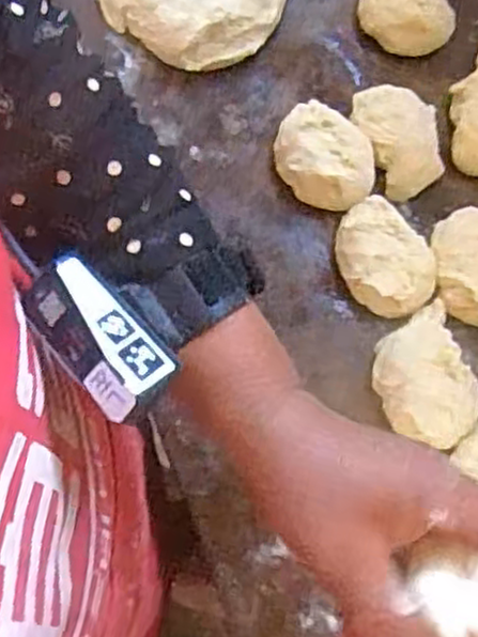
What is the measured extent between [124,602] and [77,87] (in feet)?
0.902

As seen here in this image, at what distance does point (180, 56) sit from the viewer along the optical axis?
2.049 feet

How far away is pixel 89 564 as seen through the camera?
374 millimetres

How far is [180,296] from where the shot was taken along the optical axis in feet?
1.101

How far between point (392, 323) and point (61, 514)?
13.38 inches

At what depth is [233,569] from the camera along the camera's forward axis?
0.565m

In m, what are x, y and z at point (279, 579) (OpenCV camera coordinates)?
(0.027, 0.174, 0.561)

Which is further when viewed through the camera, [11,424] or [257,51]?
[257,51]

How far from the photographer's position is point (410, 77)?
2.182 feet

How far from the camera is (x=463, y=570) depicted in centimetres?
33.2

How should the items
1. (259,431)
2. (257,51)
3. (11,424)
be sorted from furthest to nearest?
1. (257,51)
2. (259,431)
3. (11,424)

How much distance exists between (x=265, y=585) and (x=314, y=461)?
0.262m

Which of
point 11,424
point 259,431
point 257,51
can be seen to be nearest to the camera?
point 11,424

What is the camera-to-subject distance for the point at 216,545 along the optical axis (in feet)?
1.880

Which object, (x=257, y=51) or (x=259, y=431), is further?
(x=257, y=51)

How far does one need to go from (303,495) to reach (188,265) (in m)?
0.105

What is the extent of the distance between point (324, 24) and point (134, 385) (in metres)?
0.479

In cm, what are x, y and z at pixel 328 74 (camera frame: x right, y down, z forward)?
(7.8, -21.4, 66.5)

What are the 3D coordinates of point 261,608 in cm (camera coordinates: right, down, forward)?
(1.4, 19.4, 56.3)

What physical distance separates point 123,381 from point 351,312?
340 millimetres

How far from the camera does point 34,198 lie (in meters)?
0.329

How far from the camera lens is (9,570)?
0.294m
